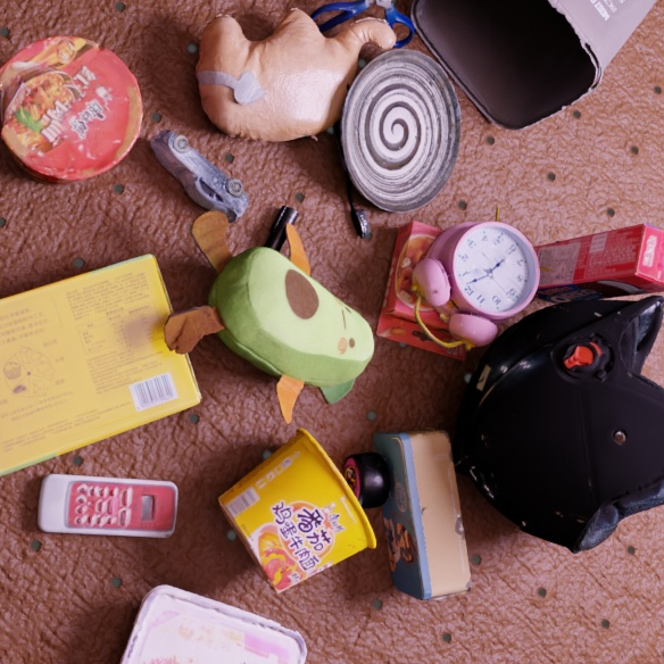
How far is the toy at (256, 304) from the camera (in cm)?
104.8
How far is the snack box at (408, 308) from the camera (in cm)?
114.8
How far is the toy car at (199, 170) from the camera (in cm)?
108.0
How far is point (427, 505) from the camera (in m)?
1.055
